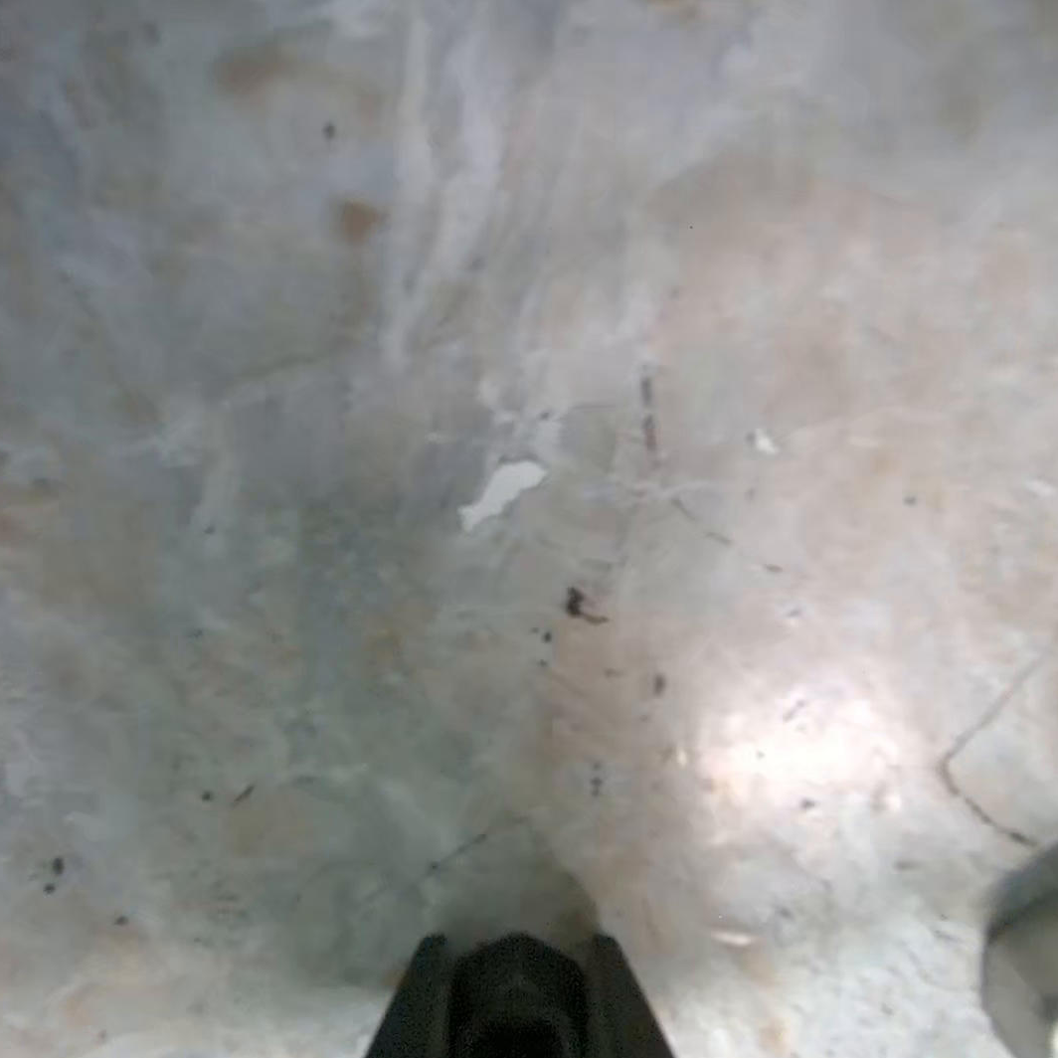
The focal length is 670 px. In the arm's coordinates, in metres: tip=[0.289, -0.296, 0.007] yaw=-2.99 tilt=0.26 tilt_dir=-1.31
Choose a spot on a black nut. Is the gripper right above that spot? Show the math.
Black nut: pixel (511, 1022)
Spot straight below the gripper: (502, 965)
Gap right in the image ≈ 0.001 m
Gap up in the image ≈ -0.001 m
Image right, in the arm's axes = (cos(yaw), sin(yaw)) = (cos(-2.99), sin(-2.99)) = (-0.989, -0.151)
Image up, in the arm's axes = (-sin(yaw), cos(yaw)) = (0.151, -0.989)
Move = gap right × image right + gap up × image up = 0.001 × (-0.989, -0.151) + (-0.001) × (0.151, -0.989) = (-0.001, 0.001) m
Goal = tip + move = (0.289, -0.296) + (-0.001, 0.001) = (0.288, -0.295) m
Distance to move = √((-0.001)² + 0.001²) = 0.001 m
Lined up (within 0.02 m)? 0.001 < 0.02, so yes
